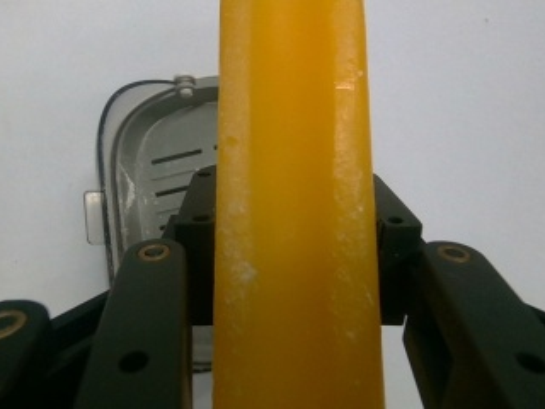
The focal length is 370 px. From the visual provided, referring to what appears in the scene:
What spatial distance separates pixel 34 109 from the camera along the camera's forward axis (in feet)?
0.643

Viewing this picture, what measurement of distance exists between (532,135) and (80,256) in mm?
286

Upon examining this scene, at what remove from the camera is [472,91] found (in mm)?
249

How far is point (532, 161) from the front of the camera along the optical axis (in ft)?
0.802

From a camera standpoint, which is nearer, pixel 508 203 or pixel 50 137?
pixel 50 137

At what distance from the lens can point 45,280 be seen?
178 millimetres

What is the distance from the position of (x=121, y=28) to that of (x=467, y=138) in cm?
22.5

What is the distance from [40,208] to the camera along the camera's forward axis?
185 millimetres

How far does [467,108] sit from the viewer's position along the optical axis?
0.245 metres

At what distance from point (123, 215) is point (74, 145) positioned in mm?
62

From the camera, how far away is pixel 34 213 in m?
0.184

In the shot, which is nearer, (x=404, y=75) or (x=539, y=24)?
(x=404, y=75)

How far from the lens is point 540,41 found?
0.268m

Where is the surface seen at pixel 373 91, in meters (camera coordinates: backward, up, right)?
(-0.236, 0.072, 0.064)

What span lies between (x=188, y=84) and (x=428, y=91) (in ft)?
0.526

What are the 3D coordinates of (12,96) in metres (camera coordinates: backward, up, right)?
(-0.195, 0.059, -0.142)

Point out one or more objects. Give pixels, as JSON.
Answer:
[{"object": "clear soap dish", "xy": [155, 171]}, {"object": "yellow block", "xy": [293, 205]}]

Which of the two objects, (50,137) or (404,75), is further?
(404,75)
